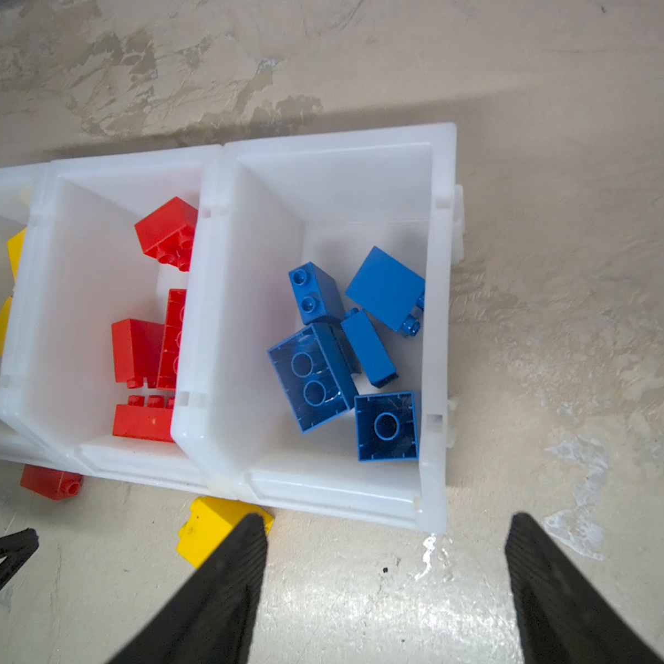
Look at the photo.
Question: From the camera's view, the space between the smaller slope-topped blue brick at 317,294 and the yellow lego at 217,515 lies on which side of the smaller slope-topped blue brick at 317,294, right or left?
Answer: left

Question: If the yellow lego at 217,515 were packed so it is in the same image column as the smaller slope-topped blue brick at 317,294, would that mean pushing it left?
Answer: no

